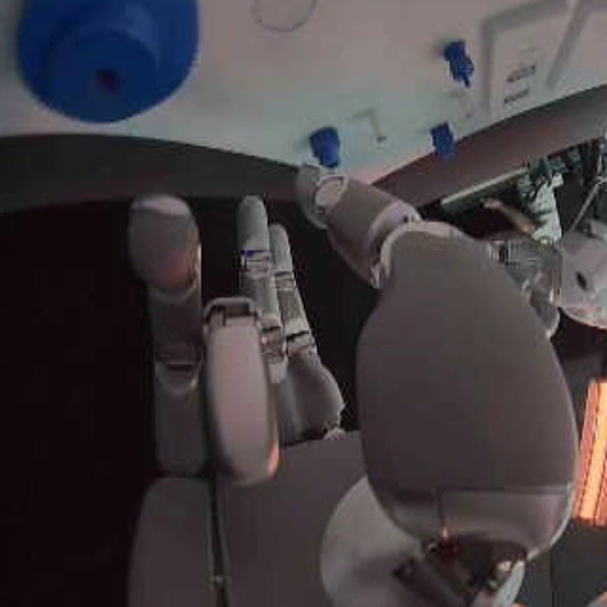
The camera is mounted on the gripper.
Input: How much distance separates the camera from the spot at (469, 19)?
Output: Close to 3.1 in.
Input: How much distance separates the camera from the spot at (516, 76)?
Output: Close to 4.3 in.
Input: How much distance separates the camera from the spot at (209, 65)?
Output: Close to 3.4 in.
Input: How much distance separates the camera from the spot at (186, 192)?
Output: Close to 7.8 in.
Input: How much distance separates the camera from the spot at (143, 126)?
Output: Close to 4.0 in.
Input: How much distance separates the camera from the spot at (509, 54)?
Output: Close to 3.5 in.
